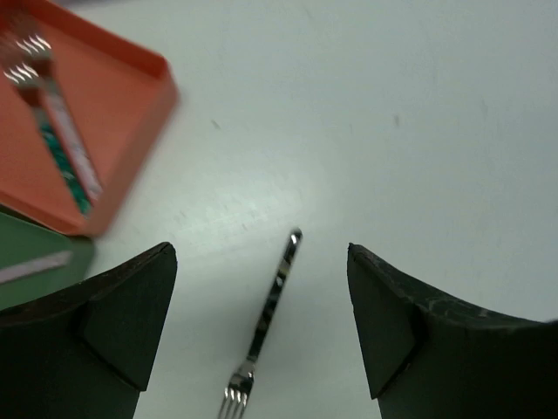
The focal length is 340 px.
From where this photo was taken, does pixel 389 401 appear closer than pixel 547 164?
Yes

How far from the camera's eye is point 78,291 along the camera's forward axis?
0.09m

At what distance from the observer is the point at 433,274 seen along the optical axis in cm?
38.1

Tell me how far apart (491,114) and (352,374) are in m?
0.35

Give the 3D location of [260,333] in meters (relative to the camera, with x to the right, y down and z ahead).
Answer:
(-0.013, 0.125, 0.353)

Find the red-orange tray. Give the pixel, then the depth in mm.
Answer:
[118,96], 371 mm

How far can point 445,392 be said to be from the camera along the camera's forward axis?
0.07 m

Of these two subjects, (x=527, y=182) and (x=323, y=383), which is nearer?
(x=323, y=383)

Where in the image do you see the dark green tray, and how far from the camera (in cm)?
[35, 249], 34.1 cm

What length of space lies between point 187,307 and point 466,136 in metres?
0.38

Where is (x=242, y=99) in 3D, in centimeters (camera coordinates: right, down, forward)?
(-3.3, -12.8, 38.7)

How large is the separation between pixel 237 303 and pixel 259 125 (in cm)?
19.5

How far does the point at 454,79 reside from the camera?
41.5 centimetres

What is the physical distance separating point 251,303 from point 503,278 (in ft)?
0.95

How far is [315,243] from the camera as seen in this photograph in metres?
0.37

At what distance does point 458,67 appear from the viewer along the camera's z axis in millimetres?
418

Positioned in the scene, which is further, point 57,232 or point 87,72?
point 87,72

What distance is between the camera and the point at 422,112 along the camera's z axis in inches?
15.96

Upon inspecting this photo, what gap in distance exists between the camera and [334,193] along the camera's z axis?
15.04 inches
